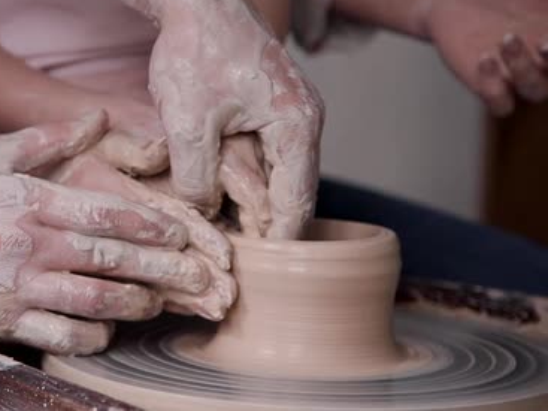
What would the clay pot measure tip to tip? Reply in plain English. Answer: The real-world length of the clay pot comes to approximately 11.0 centimetres.
